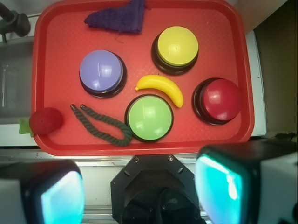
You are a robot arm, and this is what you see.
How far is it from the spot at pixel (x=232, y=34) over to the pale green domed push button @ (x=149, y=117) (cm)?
About 24.7 cm.
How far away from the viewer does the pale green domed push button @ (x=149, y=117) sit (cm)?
About 25.1 cm.
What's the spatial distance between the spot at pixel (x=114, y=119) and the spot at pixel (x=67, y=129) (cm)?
About 9.2 cm.
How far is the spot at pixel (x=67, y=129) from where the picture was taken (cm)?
About 28.1 cm.
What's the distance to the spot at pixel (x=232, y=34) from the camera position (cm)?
About 30.0 cm.
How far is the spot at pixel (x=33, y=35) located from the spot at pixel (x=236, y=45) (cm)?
About 40.9 cm.
